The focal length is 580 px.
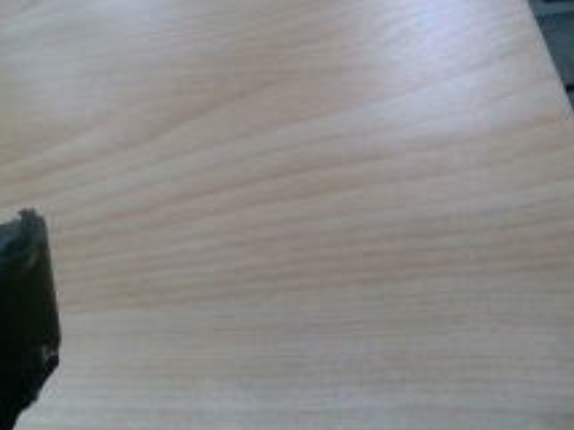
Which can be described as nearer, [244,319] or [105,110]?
[244,319]

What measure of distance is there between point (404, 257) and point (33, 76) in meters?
0.176

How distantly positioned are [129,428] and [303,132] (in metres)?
0.097

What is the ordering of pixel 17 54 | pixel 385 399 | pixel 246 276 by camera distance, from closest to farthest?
pixel 385 399 < pixel 246 276 < pixel 17 54

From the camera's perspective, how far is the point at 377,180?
15.9cm

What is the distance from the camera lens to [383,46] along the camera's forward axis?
198 mm

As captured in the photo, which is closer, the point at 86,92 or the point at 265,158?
the point at 265,158

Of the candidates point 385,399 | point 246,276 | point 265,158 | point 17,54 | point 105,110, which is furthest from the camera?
point 17,54

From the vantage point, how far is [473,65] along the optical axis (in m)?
0.182

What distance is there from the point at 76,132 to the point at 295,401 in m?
0.130

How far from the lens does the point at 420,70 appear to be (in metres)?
0.186

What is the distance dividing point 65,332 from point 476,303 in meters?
0.101

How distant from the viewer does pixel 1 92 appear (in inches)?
9.18

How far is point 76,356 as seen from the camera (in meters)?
0.143

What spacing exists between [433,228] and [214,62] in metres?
0.111

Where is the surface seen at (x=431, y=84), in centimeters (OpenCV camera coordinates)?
(4.5, -4.1, 18.0)

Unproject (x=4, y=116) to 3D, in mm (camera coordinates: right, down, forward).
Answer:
(-108, -38, 221)

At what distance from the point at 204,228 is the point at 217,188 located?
0.050 ft

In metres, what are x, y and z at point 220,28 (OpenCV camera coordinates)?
(-0.027, -0.075, 0.230)

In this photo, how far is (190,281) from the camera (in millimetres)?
150

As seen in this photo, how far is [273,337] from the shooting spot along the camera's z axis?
0.134 metres

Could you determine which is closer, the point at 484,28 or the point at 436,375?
the point at 436,375

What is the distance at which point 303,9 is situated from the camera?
225mm
